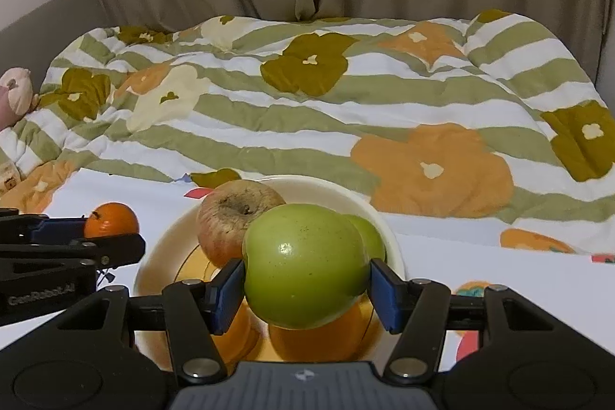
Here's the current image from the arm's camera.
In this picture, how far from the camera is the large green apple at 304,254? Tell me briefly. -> The large green apple at 304,254 sits about 120 mm away.
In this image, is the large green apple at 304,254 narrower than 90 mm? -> yes
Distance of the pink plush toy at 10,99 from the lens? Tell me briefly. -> Its depth is about 816 mm.
